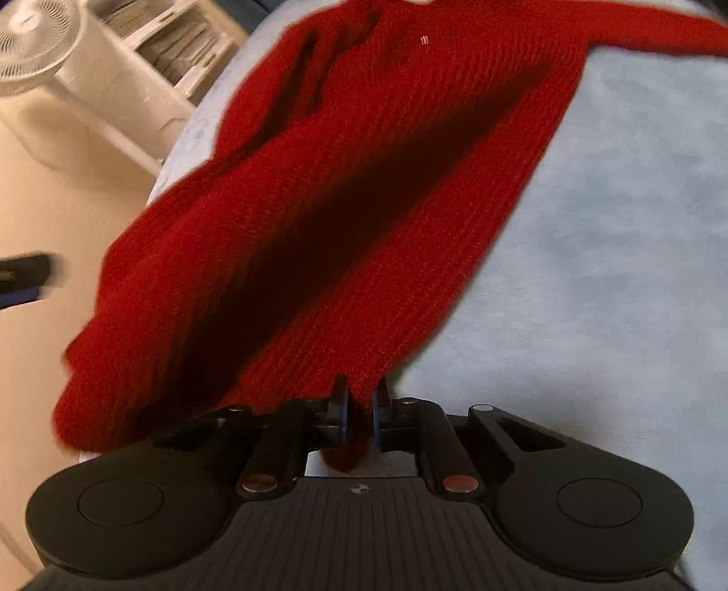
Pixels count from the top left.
the point at (539, 335) depth estimate (inches): 5
the point at (326, 438) depth estimate (inches): 4
the point at (183, 147) depth estimate (inches): 16
